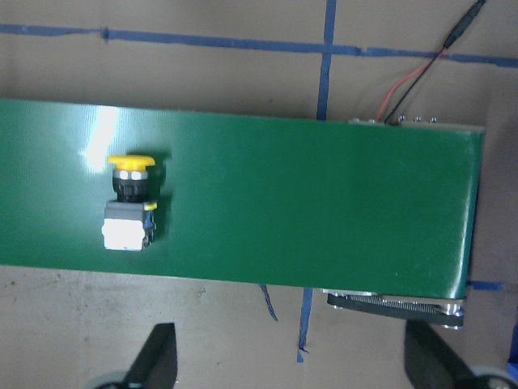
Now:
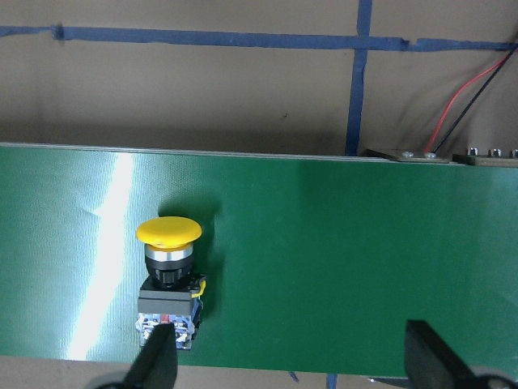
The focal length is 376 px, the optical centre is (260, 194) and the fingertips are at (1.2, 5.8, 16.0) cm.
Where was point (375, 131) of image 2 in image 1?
[338, 114]
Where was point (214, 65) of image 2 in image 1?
[218, 61]
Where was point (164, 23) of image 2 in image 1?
[184, 30]
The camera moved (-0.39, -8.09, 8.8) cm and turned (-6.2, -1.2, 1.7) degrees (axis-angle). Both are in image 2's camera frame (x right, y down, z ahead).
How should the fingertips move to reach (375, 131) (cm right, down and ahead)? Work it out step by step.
In image 1: (338, 114)
Lens distortion: small
Without the rotation = (338, 114) rotated by (6.2, 1.2, -1.7) degrees = (346, 67)
Parallax in y = 67 − 131 = -64 px
Pixels from centre = 67 − 194 = -127 px
Depth = (focal length × move down − pixels from centre × move ahead) / parallax = (376 × (-8.09) − (-127) × 8.8) / (-64) = (-3041.84 − (-1117.6)) / (-64) = -1924.24 / (-64) = 30.1 cm
Right of the camera = (x − centre x) × depth / focal length = (375 − 260) × 30.1 / 376 = 9.2 cm
Down from the camera = (y − centre y) × depth / focal length = (131 − 194) × 30.1 / 376 = -5.0 cm
From the fingertips = (right, down, depth) − fingertips = (9.2, -5.0, 30.1) − (1.2, 5.8, 16.0) = (8.0, -10.8, 14.1) cm
If I closed now, would that point be between the fingertips? no
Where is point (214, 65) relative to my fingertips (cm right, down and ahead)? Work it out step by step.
In image 1: (218, 61)
Lens distortion: small
Without the rotation = (218, 61) rotated by (6.2, 1.2, -1.7) degrees = (220, 15)
Parallax in y = 15 − 65 = -50 px
Pixels from centre = 15 − 194 = -179 px
Depth = (focal length × move down − pixels from centre × move ahead) / parallax = (376 × (-8.09) − (-179) × 8.8) / (-50) = (-3041.84 − (-1575.2)) / (-50) = -1466.64 / (-50) = 29.3 cm
Right of the camera = (x − centre x) × depth / focal length = (214 − 260) × 29.3 / 376 = -3.6 cm
Down from the camera = (y − centre y) × depth / focal length = (65 − 194) × 29.3 / 376 = -10.1 cm
From the fingertips = (right, down, depth) − fingertips = (-3.6, -10.1, 29.3) − (1.2, 5.8, 16.0) = (-4.8, -15.9, 13.3) cm
If I closed now, would that point be between the fingertips? no
